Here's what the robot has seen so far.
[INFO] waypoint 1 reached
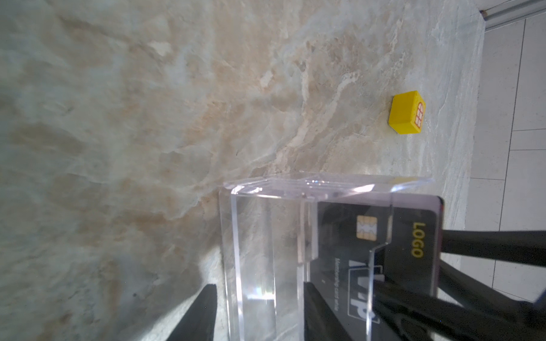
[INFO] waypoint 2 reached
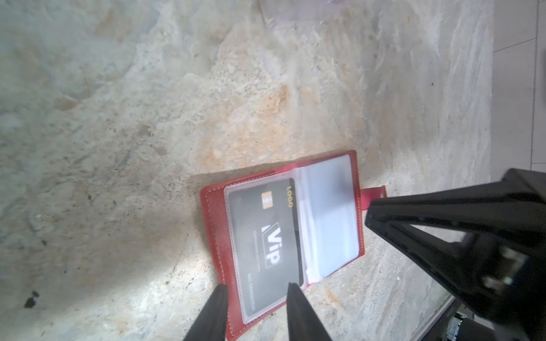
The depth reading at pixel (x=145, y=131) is 4 inches.
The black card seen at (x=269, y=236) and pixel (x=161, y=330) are 3 inches apart.
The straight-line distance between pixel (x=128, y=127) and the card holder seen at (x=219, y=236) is 3 inches.
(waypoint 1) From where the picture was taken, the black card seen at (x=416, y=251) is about 4 inches away.
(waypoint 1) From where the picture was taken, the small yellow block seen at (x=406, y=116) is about 8 inches away.
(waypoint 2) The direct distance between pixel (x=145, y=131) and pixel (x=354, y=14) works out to 8 inches.
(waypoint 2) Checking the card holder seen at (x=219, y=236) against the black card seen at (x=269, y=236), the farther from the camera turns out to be the black card.
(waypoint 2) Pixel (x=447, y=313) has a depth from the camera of 14 inches.
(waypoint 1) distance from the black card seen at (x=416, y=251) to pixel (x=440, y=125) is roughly 12 inches
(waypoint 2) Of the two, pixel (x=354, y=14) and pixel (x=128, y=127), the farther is pixel (x=354, y=14).
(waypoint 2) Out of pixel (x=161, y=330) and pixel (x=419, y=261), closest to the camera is pixel (x=161, y=330).
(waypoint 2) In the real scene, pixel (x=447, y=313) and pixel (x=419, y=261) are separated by 12 inches, point to point.
